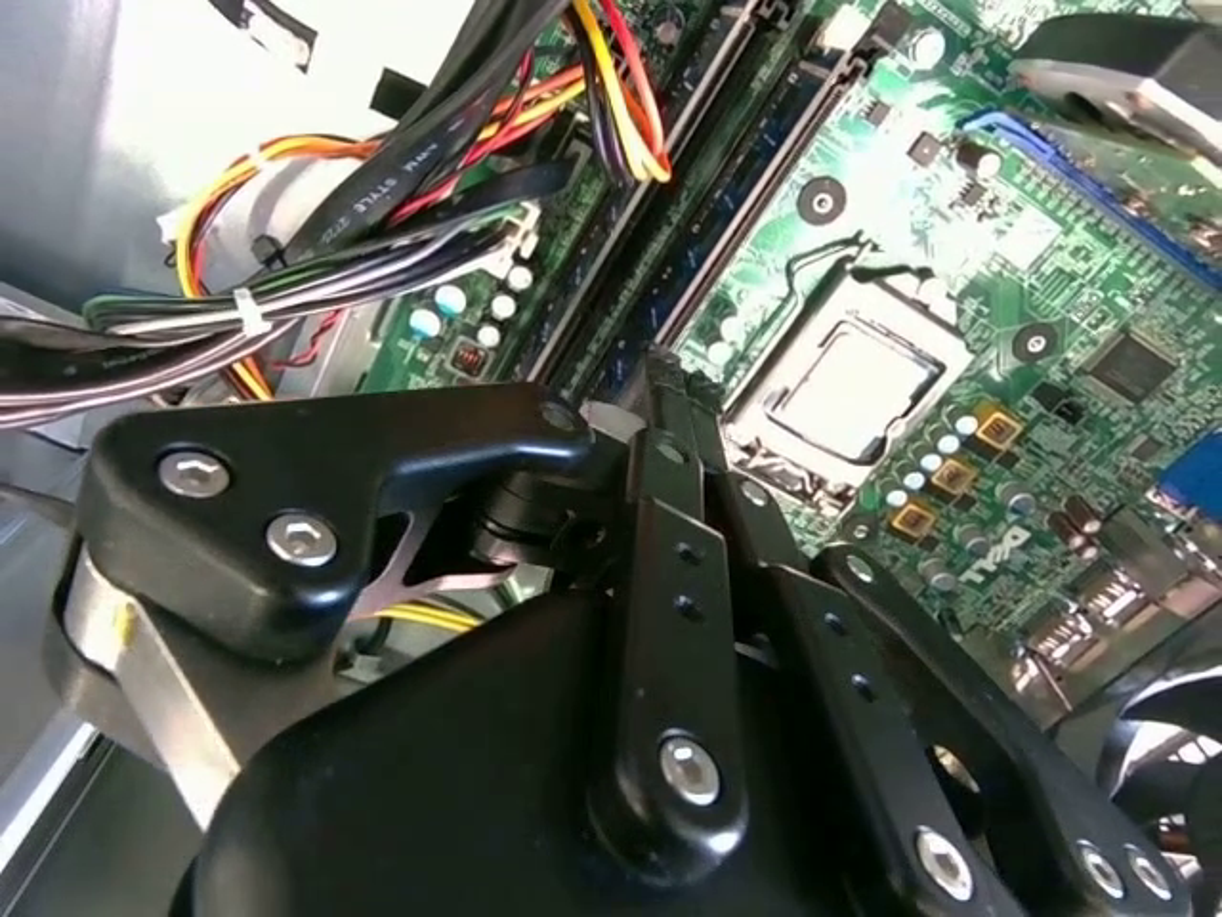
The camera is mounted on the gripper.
- In the real world, how wide is the processor socket at (x=863, y=363)?
1) 2.9 cm
2) 0.8 cm
3) 1.5 cm
4) 5.5 cm
- 4
- What is the depth value of the processor socket at (x=863, y=363)?
1) 20.4 cm
2) 10.6 cm
- 1
